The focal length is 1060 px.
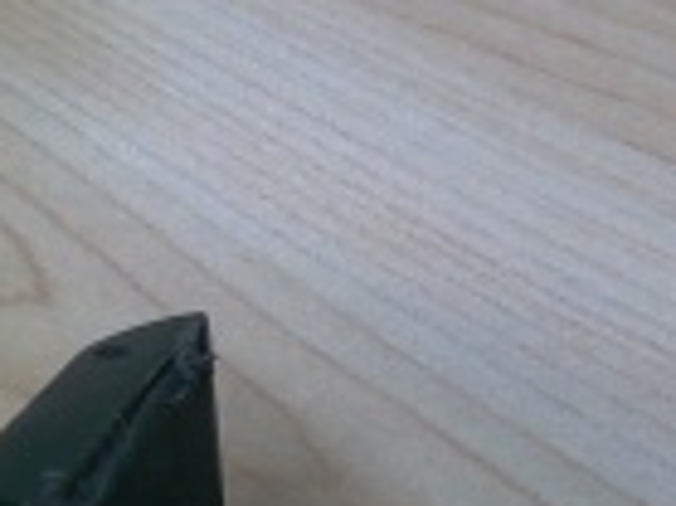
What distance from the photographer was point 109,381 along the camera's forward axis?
3.16 inches

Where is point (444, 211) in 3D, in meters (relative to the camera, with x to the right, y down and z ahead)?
(0.013, -0.005, 0.125)

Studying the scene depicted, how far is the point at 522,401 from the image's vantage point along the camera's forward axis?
0.110m

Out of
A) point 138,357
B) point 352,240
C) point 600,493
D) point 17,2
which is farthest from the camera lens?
point 17,2

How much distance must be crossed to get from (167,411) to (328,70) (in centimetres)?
7.0

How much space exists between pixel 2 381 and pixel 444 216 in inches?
2.05

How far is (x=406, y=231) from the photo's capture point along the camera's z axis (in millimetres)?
124

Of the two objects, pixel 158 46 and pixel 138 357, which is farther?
pixel 158 46

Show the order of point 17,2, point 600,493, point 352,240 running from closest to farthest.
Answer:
1. point 600,493
2. point 352,240
3. point 17,2

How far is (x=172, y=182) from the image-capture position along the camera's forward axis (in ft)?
0.430

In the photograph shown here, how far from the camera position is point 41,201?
13.2 cm

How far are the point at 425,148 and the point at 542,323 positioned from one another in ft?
0.092

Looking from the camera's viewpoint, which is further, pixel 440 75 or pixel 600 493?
pixel 440 75

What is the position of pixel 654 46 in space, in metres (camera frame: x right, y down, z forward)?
(0.041, -0.027, 0.135)

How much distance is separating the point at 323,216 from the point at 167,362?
4.6cm

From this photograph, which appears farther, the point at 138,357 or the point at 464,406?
the point at 464,406

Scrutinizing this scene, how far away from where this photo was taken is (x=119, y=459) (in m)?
0.071

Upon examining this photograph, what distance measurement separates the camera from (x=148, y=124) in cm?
13.6

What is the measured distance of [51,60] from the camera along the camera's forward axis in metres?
0.144

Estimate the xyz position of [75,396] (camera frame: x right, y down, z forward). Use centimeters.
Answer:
(-1.8, 1.0, 7.8)

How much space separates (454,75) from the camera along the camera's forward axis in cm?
13.6
